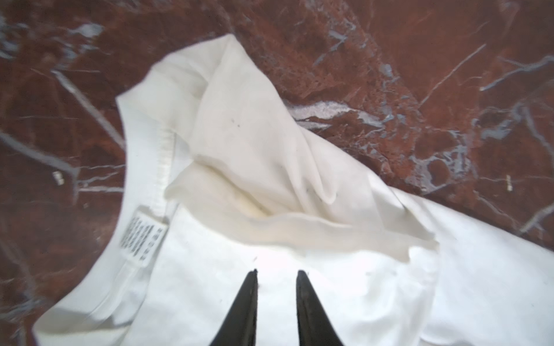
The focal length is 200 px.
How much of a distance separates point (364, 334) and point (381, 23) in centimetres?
20.6

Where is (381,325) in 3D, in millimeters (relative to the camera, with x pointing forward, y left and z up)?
(144, -77, -104)

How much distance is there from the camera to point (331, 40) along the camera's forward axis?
12.9cm

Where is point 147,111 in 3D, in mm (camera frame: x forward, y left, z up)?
(115, 76, 34)

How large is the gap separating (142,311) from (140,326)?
13 mm

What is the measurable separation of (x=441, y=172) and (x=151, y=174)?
0.208m

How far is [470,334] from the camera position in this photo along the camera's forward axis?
0.536 ft

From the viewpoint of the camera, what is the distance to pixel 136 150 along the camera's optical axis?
0.130m

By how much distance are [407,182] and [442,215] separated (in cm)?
3.5

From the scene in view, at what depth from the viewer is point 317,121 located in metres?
0.136

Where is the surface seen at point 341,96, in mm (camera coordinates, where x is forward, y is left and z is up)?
(134, -45, 49)

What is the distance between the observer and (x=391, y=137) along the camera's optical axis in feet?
0.460

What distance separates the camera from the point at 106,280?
0.141 m

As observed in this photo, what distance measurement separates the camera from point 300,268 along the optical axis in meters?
0.137

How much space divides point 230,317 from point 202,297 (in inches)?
3.52

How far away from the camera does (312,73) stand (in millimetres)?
131

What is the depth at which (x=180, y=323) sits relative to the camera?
0.470 ft
